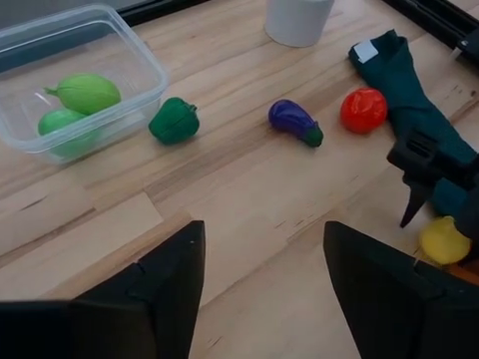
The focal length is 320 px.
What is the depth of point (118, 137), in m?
0.381
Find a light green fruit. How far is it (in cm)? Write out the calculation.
Position in the image: (87, 93)
Edge pixels: (61, 102), (111, 82)
Size in pixels = sqrt((111 - 61)^2 + (102 - 82)^2) = 54 px
Physical size ≈ 5.8 cm
Distance from the camera = focal length * physical size / size in pixels = 320 * 5.8 / 54 = 34.4 cm
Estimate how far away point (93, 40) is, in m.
0.455
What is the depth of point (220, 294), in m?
0.307
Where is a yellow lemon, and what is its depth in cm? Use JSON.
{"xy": [446, 244], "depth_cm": 31.6}
